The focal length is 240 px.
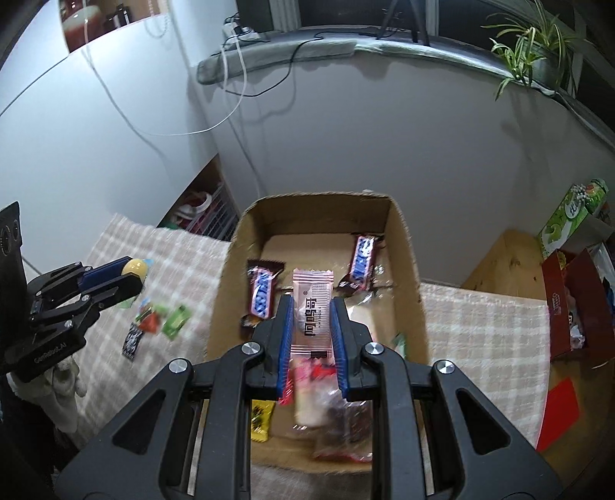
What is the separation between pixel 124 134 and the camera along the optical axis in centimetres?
36.1

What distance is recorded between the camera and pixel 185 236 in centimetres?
32.1

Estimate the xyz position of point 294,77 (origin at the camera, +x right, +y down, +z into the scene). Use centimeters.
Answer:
(-3.3, -36.6, 43.4)

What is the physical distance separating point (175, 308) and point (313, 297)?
0.220m

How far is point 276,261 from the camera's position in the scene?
24.9 cm

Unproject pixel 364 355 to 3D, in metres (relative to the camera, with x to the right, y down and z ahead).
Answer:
(0.020, 0.040, 0.075)

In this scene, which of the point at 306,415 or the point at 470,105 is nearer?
the point at 306,415

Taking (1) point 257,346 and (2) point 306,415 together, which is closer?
(1) point 257,346

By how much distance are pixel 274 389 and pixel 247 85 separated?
61.1 centimetres

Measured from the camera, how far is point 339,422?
12.0 centimetres

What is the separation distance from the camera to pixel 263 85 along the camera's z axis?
0.466m

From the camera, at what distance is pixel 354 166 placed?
1.910 feet

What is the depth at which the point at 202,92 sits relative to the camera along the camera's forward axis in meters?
0.515

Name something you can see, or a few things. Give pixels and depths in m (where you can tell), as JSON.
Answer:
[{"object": "green packet", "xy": [177, 321], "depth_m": 0.239}, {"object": "wooden stand", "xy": [500, 262], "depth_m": 0.536}, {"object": "red box", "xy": [577, 304]}, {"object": "open cardboard box", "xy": [408, 269], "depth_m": 0.200}, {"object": "red-and-blue pack", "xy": [150, 319], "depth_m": 0.231}, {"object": "pink snack packet", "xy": [311, 308], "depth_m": 0.121}]

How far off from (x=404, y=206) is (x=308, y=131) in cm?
33.5

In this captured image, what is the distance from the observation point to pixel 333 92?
43.8 centimetres

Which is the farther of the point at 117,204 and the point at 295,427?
the point at 117,204

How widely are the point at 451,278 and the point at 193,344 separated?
35.87 inches
